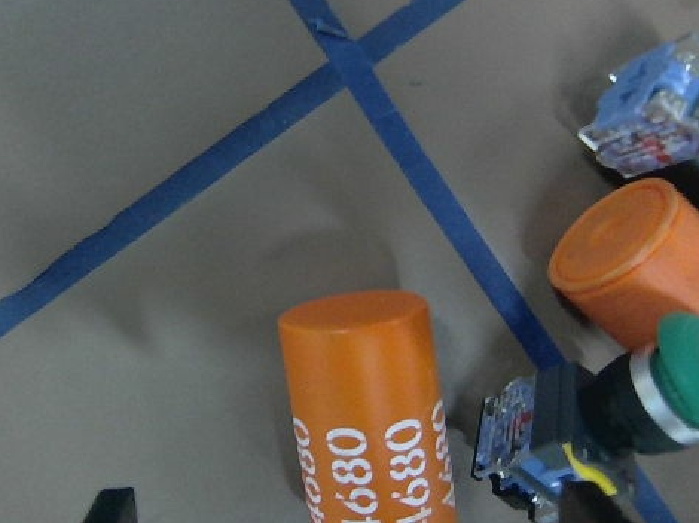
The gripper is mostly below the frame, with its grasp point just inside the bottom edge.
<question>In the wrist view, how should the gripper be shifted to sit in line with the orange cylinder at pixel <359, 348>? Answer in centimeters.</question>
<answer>0.7 centimetres to the right / 2.9 centimetres up</answer>
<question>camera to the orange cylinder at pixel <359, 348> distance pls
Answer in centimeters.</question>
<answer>18.7 centimetres</answer>
